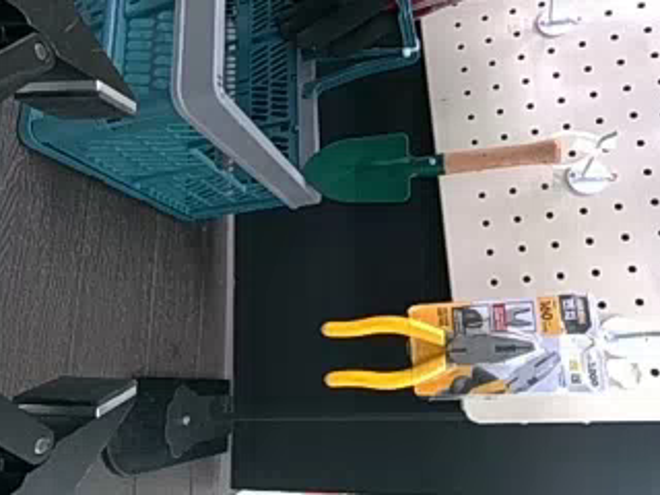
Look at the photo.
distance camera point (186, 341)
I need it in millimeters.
454 mm
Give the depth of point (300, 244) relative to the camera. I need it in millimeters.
538 mm
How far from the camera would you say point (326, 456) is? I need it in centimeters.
47.8 cm
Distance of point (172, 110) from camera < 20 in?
yes
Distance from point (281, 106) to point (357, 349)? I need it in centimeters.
27.4 cm
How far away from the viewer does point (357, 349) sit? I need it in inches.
19.3 in
